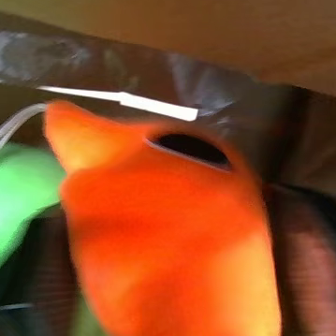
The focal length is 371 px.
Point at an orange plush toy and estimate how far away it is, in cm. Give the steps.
Position in the image: (170, 254)
Edge pixels: (71, 256), (267, 214)
Span in pixels = sqrt((267 - 71)^2 + (256 - 214)^2) = 200 px
Physical span: about 4.7 cm
Distance from the camera = focal length * physical span / span in pixels = 371 * 4.7 / 200 = 8.7 cm
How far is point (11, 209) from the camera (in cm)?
10.6
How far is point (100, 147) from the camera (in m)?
0.095
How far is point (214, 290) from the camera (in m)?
0.080
